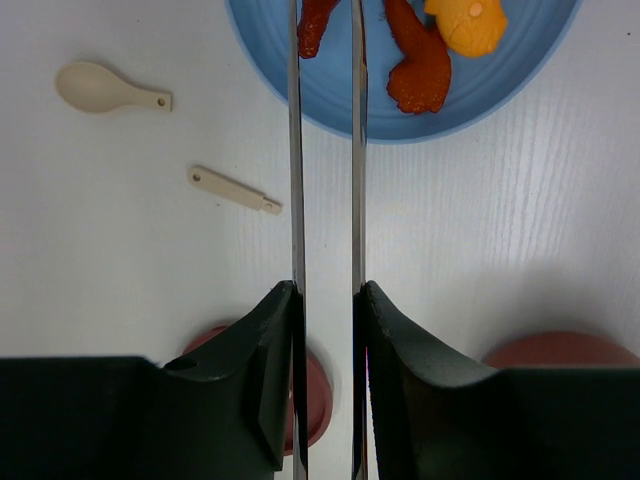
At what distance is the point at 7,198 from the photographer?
1.040ft

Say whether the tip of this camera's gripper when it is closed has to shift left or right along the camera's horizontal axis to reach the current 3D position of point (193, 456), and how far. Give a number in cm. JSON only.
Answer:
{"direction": "left", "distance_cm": 1.7}

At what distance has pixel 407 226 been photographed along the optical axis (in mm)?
287

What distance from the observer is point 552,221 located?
273mm

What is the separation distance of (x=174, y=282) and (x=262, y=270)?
0.257ft

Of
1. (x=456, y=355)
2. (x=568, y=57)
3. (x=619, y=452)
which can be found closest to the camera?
(x=619, y=452)

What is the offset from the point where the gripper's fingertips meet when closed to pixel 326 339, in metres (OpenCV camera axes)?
(0.000, 0.064, 0.181)

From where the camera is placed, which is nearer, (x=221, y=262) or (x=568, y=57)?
(x=568, y=57)

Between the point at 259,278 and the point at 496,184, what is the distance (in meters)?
0.191

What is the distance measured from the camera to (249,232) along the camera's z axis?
0.995ft

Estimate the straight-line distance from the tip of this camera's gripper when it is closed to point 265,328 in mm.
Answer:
55

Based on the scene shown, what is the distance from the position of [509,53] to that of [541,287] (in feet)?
0.551

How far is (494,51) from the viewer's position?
23.4 cm

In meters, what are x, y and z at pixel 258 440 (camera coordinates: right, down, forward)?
(-0.012, 0.036, 0.070)

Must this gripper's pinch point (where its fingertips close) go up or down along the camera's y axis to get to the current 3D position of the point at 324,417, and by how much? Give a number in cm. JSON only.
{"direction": "down", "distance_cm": 13.9}

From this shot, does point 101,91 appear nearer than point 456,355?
No

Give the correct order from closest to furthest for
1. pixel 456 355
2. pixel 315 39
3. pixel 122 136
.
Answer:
pixel 456 355
pixel 315 39
pixel 122 136

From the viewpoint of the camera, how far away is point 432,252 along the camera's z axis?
0.292 metres

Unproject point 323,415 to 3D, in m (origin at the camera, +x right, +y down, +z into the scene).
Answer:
(-0.001, 0.156, 0.348)

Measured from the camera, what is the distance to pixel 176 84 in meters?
0.268

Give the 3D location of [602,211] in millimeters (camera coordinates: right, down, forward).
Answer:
(192, -20, 267)

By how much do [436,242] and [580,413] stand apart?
266 mm

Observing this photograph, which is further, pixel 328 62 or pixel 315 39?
pixel 328 62

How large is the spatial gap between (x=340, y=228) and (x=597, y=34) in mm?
200

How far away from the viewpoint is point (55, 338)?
0.367 metres

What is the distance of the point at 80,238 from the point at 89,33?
0.518 feet

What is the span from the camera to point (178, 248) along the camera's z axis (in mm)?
315
